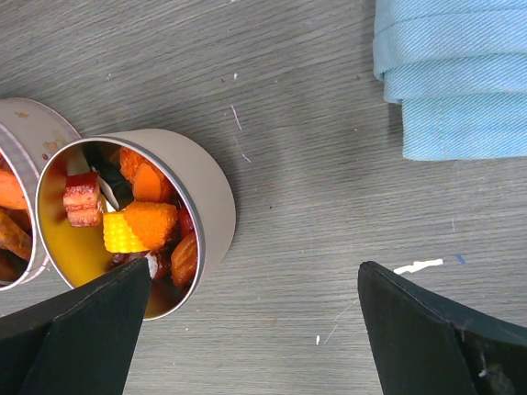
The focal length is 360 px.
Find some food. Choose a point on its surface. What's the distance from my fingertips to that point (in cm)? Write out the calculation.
Where the fingertips would meet: at (252, 267), depth ≈ 14.9 cm
Food: at (184, 257), depth ≈ 22.4 cm
Ahead = object depth − fingertip depth = 22.4 − 14.9 = 7.5 cm
Right of the fingertips ≈ -4.4 cm
Down from the fingertips ≈ 0.3 cm
Total distance = √(ahead² + right² + down²) = √(7.5² + (-4.4)² + 0.3²) = 8.7 cm
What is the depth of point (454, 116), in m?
0.169
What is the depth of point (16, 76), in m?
0.272
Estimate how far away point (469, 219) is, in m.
0.210
